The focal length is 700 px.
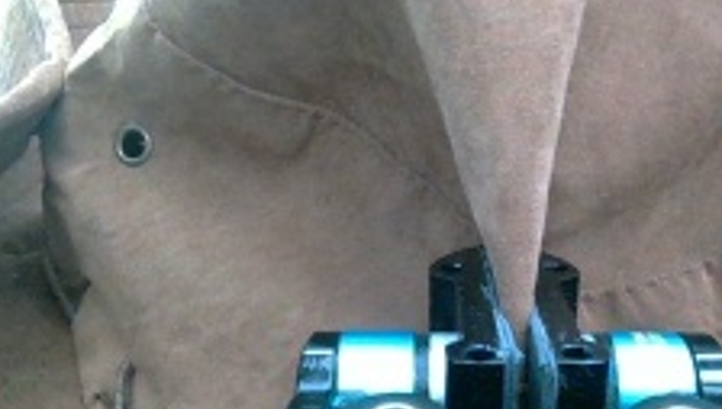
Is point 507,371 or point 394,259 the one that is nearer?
point 507,371

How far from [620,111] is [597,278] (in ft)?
0.119

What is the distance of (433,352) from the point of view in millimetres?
85

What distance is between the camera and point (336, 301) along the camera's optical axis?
0.550ft

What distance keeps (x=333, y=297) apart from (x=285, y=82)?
5.2 cm

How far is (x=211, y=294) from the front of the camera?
17.8 cm

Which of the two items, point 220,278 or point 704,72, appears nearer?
point 704,72

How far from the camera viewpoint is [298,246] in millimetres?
173

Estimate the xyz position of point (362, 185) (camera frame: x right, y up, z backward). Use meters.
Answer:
(0.001, 0.004, -0.168)

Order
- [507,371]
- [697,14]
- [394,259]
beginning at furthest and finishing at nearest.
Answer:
1. [394,259]
2. [697,14]
3. [507,371]

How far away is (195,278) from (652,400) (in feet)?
0.425

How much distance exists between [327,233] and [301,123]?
0.027 meters

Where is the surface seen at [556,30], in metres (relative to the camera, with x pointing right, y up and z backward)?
(0.029, 0.026, -0.105)

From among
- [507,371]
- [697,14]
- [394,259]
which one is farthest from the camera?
[394,259]

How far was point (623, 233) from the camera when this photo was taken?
0.147 m

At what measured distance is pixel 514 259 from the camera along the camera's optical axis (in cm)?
9.8

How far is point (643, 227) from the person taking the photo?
0.147m

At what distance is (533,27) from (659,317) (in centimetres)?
7.7

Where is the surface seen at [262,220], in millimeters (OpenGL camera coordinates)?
(-24, -4, -177)

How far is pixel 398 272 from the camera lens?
161 millimetres

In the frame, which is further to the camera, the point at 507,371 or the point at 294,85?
the point at 294,85

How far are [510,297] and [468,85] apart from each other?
0.106 feet

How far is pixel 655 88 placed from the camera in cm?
14.2
